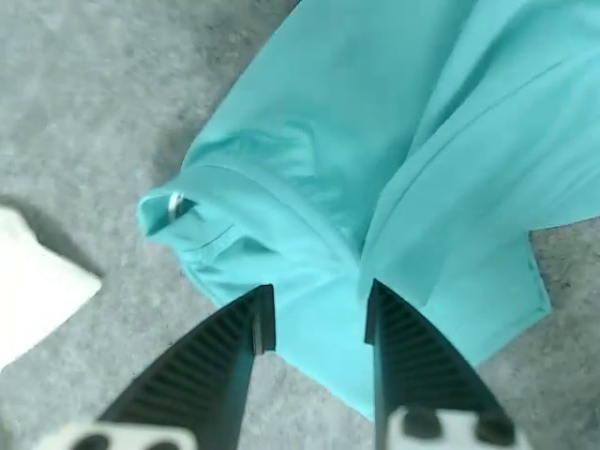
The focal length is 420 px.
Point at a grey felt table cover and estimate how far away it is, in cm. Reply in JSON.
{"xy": [84, 112], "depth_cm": 19.5}
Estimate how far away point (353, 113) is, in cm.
18.6
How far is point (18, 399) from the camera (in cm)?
25.0
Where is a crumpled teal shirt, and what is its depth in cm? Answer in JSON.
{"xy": [375, 141], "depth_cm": 18.9}
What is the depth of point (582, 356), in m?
0.213
